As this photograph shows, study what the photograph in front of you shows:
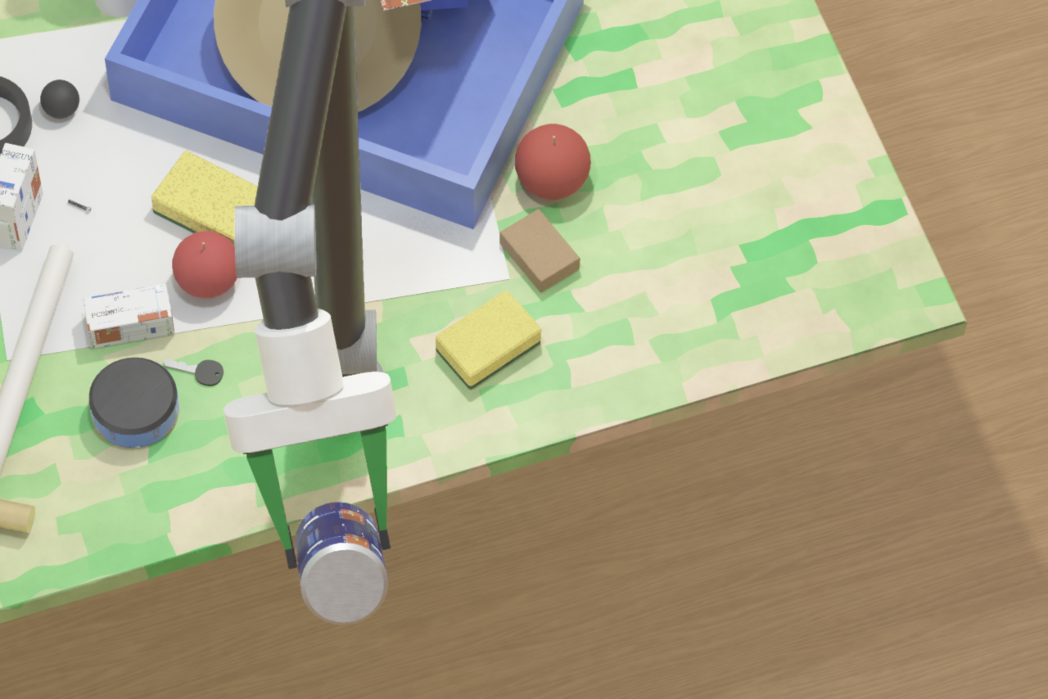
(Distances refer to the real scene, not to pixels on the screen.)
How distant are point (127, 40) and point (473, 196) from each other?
15.33 inches

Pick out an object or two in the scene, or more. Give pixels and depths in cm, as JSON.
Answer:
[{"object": "can", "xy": [133, 402], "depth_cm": 327.2}]

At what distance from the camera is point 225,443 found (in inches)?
129.58

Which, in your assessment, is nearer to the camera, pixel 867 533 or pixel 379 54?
pixel 379 54

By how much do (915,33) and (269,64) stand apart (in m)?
1.18

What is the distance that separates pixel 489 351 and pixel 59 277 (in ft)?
1.41

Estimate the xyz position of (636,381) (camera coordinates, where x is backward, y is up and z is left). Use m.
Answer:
(-3.334, -0.031, -0.110)

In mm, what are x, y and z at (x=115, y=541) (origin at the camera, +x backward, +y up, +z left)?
(-3237, -182, 387)

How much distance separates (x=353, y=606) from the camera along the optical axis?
2884mm

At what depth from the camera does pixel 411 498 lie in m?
3.29

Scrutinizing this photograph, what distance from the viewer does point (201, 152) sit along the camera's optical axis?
11.332 feet

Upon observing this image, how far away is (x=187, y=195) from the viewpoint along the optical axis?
3.39 m

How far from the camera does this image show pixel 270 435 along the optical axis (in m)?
2.86

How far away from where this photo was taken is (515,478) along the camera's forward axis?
4043mm

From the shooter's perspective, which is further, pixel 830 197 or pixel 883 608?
pixel 883 608

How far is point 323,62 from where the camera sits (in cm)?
280.5

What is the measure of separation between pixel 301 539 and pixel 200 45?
766mm
